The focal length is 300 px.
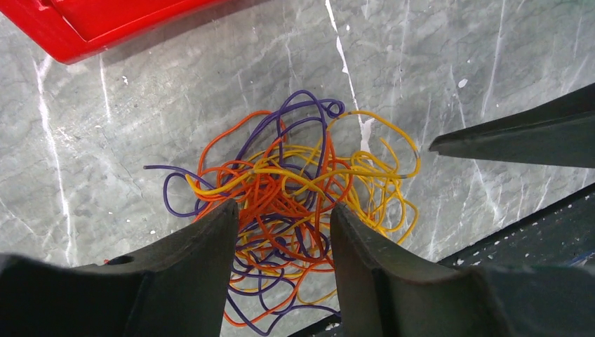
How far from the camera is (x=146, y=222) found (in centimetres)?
18.3

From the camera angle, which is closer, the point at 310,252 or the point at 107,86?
the point at 107,86

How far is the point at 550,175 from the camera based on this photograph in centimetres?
26.1

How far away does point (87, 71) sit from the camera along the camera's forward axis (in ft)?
0.52

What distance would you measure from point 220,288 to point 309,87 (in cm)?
12.9

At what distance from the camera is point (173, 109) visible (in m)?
0.17

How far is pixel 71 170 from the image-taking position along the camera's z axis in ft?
0.55

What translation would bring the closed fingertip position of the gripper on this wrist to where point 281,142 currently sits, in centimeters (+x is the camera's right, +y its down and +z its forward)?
(-0.3, -3.5, 4.1)

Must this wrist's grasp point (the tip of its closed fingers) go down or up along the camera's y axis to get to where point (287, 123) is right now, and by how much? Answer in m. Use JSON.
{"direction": "up", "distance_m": 0.047}

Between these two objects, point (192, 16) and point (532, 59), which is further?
point (532, 59)

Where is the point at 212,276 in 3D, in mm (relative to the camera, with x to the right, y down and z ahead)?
(-28, 35, 100)

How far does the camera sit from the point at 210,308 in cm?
9.8

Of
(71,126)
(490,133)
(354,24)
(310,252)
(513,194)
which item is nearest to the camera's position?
(490,133)

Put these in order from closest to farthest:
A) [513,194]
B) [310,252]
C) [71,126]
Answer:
[71,126] → [310,252] → [513,194]

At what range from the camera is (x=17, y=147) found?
157 millimetres

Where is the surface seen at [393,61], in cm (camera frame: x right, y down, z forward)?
(6.4, -7.2, 20.1)

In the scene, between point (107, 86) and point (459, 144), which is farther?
point (107, 86)

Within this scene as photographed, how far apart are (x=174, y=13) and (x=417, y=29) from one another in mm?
152

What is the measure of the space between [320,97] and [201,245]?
13.2cm

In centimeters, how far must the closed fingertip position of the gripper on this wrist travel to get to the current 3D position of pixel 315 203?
6.0

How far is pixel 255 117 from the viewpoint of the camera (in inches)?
7.31

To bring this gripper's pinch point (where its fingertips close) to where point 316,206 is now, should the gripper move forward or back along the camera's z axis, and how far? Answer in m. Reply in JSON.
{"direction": "forward", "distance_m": 0.058}

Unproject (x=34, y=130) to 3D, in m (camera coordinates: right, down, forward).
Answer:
(-0.138, -0.021, 0.157)

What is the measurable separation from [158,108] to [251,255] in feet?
0.35

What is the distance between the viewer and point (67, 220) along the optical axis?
0.561ft

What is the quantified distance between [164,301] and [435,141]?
0.13 m
